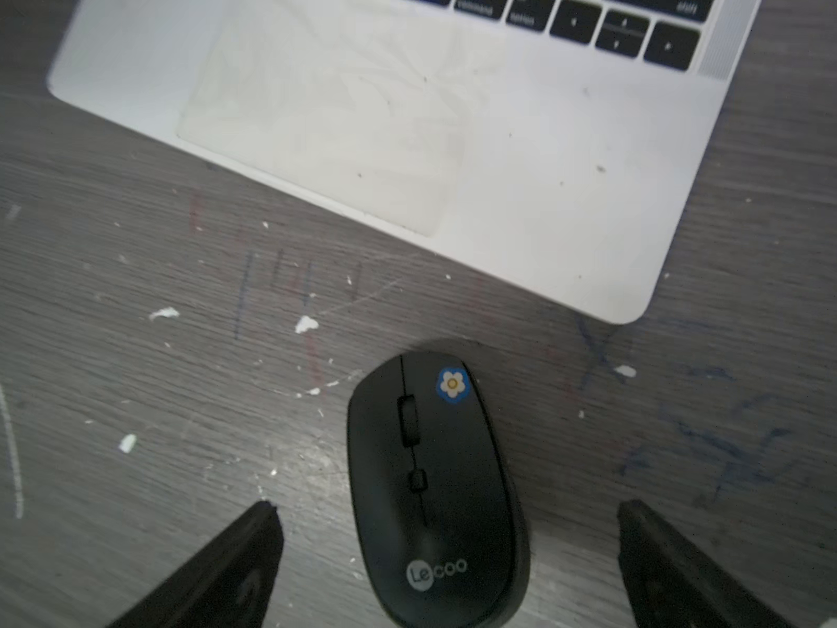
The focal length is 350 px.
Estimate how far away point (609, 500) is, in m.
0.136
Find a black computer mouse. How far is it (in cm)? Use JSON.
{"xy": [443, 537], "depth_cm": 11.8}
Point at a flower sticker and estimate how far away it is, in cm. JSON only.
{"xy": [454, 380], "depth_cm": 12.8}
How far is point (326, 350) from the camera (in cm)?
15.7
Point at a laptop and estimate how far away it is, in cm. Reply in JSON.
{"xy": [502, 129], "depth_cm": 14.6}
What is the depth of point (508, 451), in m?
0.143
